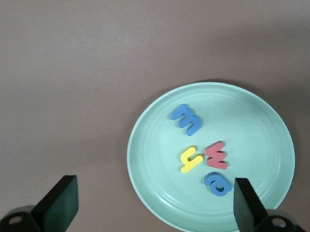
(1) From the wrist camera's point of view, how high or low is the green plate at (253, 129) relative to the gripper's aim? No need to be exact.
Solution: up 1 mm
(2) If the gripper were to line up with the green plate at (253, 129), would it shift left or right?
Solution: right
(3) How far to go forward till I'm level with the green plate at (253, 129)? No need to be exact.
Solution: 161 mm
